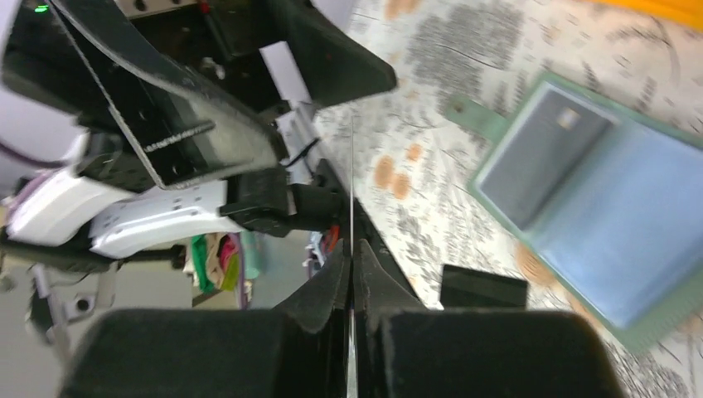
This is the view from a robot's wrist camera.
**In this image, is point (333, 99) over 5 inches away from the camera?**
Yep

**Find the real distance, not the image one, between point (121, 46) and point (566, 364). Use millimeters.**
188 millimeters

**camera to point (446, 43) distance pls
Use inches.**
14.0 inches

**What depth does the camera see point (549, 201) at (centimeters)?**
23.3 centimeters

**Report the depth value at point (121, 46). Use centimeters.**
15.3 centimeters

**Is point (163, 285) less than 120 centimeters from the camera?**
Nope

